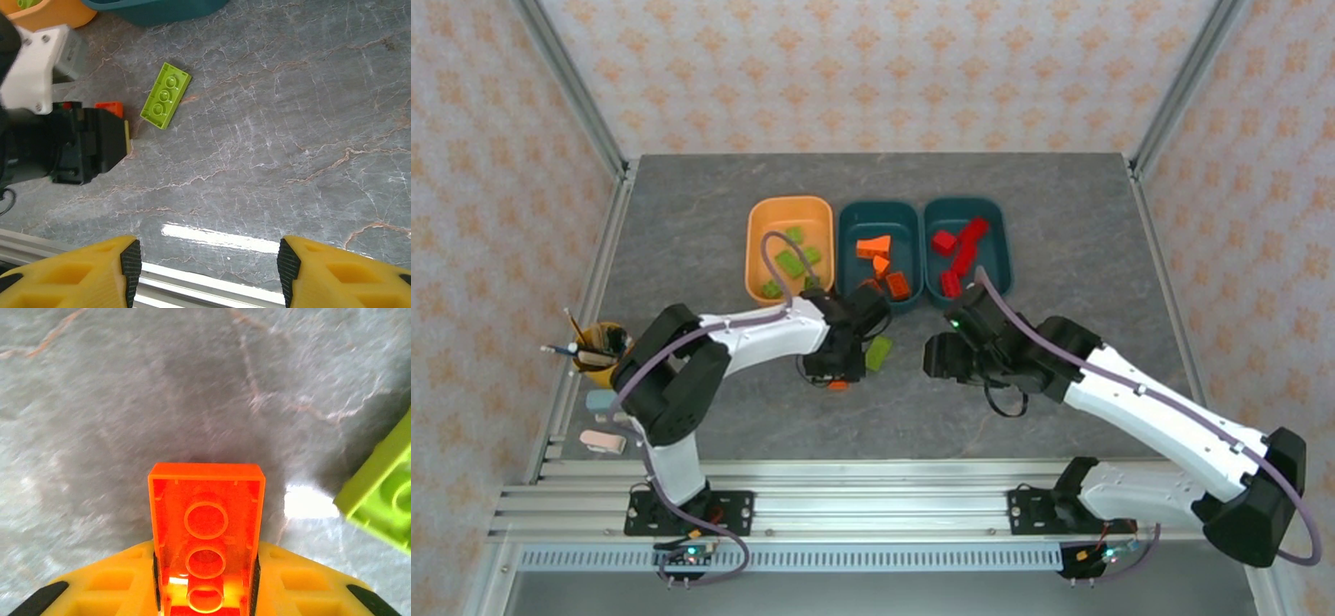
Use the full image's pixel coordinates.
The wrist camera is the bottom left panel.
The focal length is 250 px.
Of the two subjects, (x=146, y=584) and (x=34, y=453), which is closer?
(x=146, y=584)

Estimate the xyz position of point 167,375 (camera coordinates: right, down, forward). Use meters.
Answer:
(-0.011, -0.027, 0.077)

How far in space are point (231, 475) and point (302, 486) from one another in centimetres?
3.5

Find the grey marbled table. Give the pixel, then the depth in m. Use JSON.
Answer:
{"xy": [96, 404], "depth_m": 0.081}

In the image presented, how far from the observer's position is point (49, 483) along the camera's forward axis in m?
0.091

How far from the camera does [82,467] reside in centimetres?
8.8

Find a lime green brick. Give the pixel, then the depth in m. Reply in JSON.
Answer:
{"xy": [379, 495], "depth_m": 0.080}

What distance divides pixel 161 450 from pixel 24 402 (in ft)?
0.153

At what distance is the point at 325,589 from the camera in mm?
62

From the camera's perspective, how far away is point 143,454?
0.086m

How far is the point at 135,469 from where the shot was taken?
8.8 centimetres

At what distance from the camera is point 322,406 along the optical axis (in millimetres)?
79

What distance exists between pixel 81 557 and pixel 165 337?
0.089 meters

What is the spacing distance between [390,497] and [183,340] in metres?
0.079

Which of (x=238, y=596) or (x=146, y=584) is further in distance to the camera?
(x=238, y=596)

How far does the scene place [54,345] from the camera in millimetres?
75

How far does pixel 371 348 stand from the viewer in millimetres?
74

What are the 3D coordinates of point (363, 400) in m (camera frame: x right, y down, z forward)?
(0.051, -0.019, 0.079)
